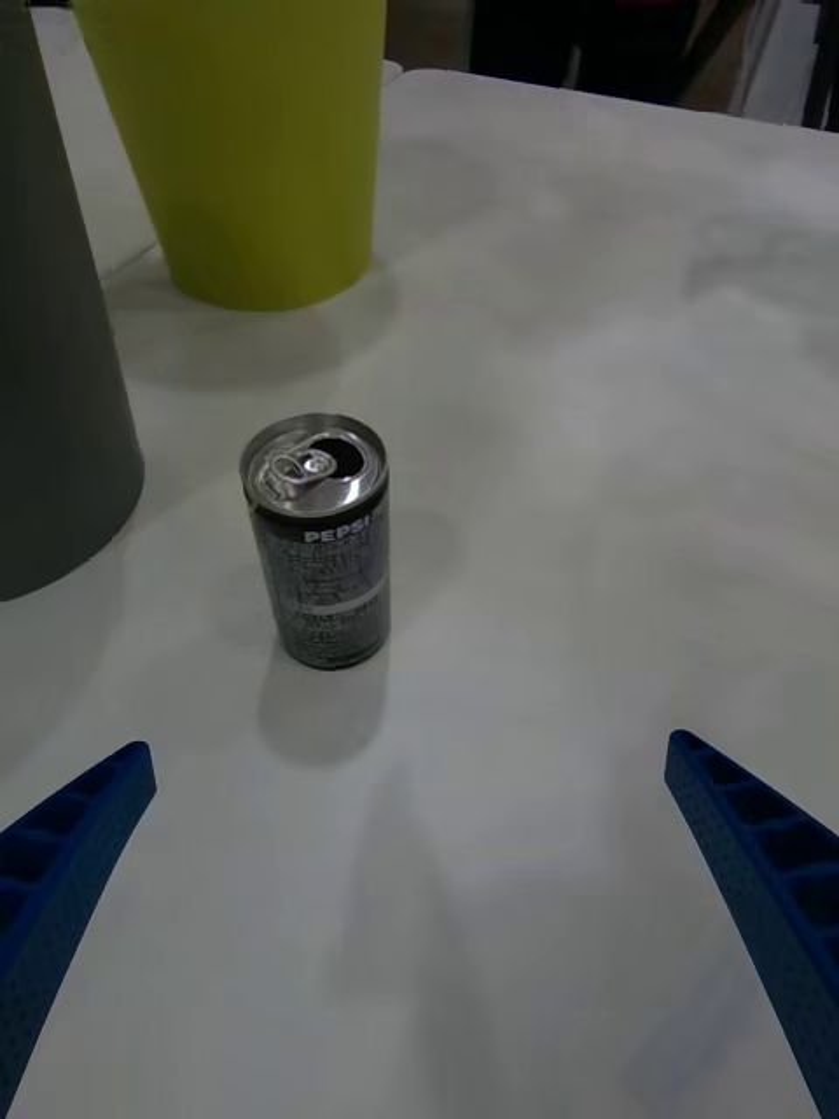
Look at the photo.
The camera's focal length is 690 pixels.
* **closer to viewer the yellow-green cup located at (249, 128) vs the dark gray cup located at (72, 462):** dark gray cup
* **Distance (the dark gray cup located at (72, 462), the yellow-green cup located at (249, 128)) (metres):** 0.23
